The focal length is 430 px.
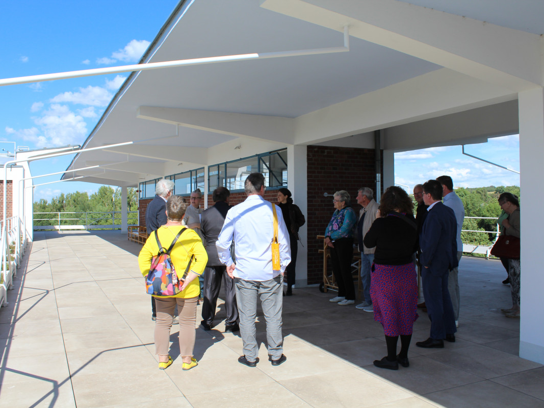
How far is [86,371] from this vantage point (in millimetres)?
3612

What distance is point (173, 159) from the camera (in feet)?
38.4

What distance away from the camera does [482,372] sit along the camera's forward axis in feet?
12.1

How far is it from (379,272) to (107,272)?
7.13m

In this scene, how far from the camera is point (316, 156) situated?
303 inches

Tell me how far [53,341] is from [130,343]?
32.2 inches

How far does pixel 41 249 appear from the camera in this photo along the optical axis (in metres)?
14.3

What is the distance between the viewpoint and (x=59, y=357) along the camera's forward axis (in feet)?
13.0

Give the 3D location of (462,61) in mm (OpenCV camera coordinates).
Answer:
(1548, -1156, 3539)

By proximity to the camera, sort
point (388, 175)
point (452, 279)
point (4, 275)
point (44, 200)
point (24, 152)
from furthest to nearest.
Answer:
1. point (44, 200)
2. point (24, 152)
3. point (388, 175)
4. point (4, 275)
5. point (452, 279)

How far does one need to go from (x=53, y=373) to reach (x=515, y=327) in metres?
4.90

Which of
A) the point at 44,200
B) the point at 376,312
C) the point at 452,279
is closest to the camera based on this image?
the point at 376,312

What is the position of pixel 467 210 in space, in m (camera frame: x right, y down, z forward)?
(15.94, 0.56, 35.49)

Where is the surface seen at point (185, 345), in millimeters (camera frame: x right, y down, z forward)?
(-735, 1206, 3667)

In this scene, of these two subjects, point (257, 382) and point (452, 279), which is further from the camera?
point (452, 279)

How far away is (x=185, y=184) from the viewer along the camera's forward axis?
1427 centimetres

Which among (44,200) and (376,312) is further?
(44,200)

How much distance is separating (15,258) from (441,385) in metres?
8.51

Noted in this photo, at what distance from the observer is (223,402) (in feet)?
10.0

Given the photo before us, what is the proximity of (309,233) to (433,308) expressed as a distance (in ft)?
11.4

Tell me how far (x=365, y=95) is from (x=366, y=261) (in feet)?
7.43

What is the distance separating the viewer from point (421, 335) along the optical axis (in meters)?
4.77

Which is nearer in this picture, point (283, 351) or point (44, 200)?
point (283, 351)
